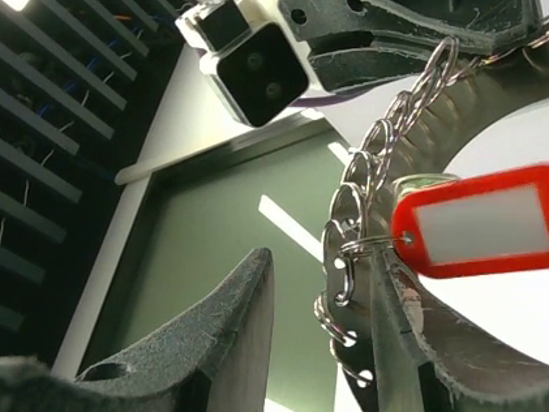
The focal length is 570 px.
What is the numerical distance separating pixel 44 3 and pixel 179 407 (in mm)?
2167

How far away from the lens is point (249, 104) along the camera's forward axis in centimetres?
27.6

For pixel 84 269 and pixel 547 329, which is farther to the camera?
pixel 84 269

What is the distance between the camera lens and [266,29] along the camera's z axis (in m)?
0.271

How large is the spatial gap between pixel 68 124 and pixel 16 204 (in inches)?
13.59

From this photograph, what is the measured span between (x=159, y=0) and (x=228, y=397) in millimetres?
2497

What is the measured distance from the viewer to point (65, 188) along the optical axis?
186.4 centimetres

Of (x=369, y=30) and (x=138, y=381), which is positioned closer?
(x=138, y=381)

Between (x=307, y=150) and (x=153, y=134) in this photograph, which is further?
(x=153, y=134)

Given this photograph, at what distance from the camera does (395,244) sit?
13.6 cm

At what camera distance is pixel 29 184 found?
1802 millimetres

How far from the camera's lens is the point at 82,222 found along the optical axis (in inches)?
74.15

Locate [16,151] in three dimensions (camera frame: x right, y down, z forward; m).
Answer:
(-0.778, -0.166, 1.782)

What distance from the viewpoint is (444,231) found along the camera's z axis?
0.128 m

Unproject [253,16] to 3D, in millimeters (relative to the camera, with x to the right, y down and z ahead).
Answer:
(-10, -93, 274)

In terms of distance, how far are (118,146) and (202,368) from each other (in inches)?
81.90

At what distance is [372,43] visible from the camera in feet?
0.741
